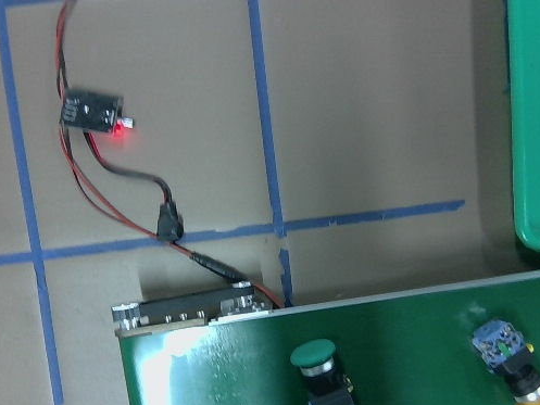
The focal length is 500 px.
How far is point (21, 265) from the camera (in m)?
0.495
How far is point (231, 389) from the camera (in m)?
0.431
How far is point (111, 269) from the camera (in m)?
0.496
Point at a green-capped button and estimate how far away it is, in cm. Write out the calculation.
Location: (315, 352)
Endpoints: (290, 361), (335, 346)
Size in the image = √((335 - 290)² + (361 - 346)²) = 47 px
Physical size ≈ 4.0 cm
Depth = focal length × physical size / size in the image = 500 × 4.0 / 47 = 42.6 cm
